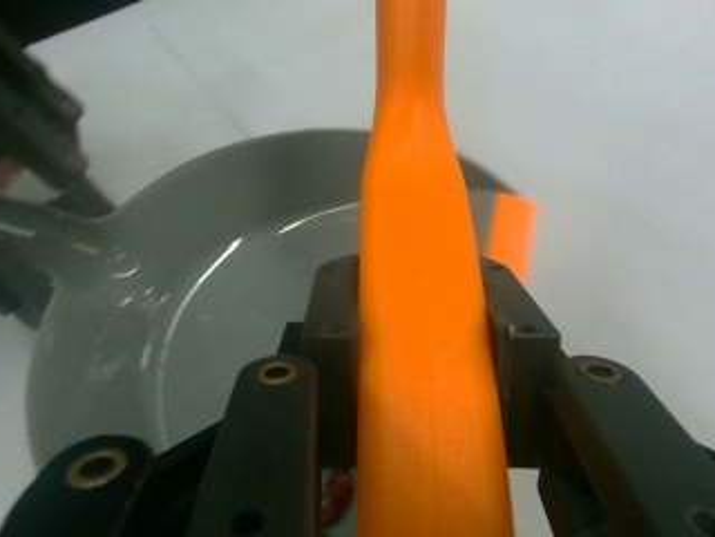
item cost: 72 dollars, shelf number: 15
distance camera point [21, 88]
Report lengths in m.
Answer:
about 0.180 m
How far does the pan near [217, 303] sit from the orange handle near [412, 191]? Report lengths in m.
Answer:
about 0.126 m
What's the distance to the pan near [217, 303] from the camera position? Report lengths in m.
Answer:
about 0.203 m
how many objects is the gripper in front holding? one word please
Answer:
one
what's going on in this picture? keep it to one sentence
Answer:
a dark gripper is holding an orange handle above a grey pan on a white surface, with part of another dark robot arm or gripper at the left.
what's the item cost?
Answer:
the item cost is 72 dollars.
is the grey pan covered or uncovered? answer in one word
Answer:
uncovered
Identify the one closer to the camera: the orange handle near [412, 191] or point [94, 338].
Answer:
the orange handle near [412, 191]
